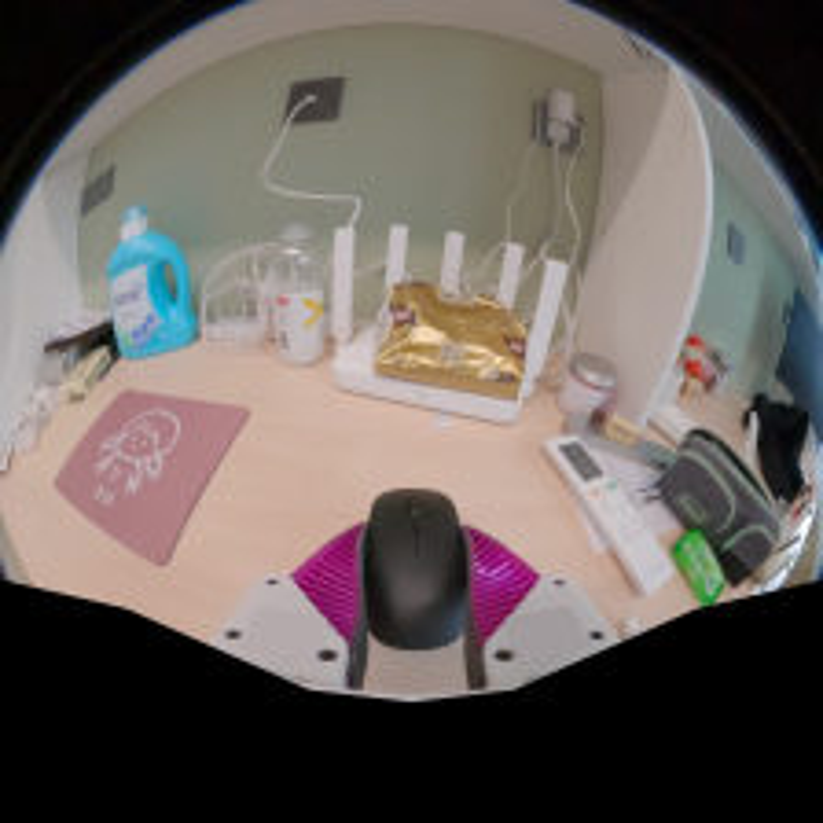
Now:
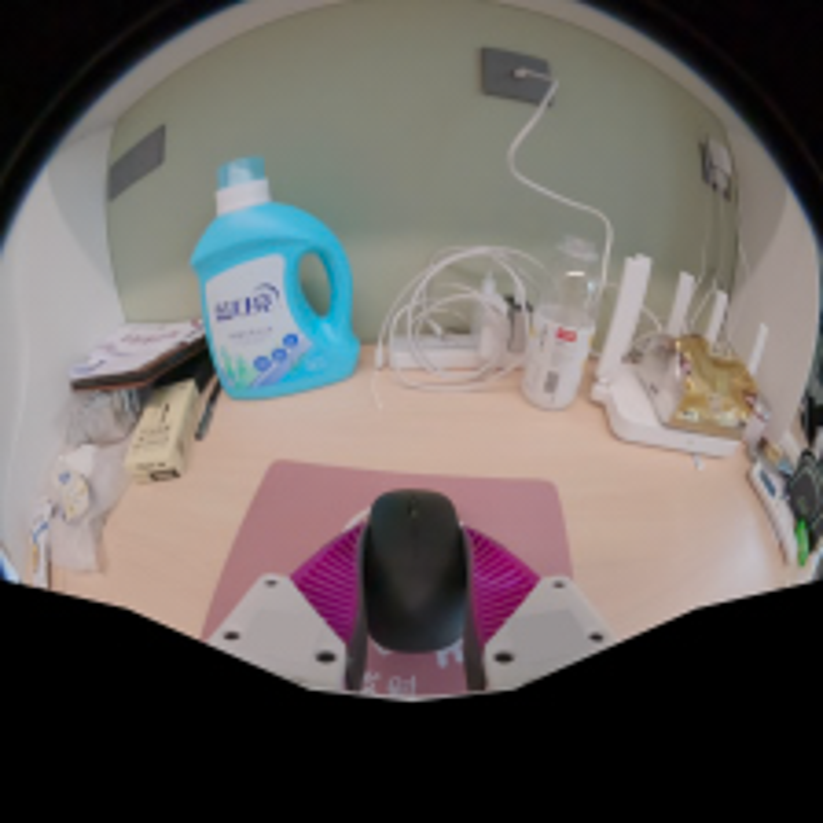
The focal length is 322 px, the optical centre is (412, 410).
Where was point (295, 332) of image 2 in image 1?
[152, 313]
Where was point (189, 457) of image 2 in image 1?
[91, 389]
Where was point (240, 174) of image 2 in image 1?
[134, 215]
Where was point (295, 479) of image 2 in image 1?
[127, 398]
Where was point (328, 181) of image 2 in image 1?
[190, 210]
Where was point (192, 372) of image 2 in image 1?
[108, 341]
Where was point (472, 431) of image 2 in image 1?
[226, 376]
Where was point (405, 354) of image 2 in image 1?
[220, 328]
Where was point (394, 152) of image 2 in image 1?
[225, 184]
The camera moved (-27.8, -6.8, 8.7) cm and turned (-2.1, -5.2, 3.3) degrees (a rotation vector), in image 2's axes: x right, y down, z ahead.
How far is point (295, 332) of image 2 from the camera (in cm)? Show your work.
Match in image 1: (152, 313)
Lens distortion: too large to triangulate
Estimated depth ≈ 32.4 cm
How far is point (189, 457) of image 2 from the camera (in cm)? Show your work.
Match in image 1: (91, 389)
Lens distortion: too large to triangulate
Estimated depth ≈ 28.5 cm
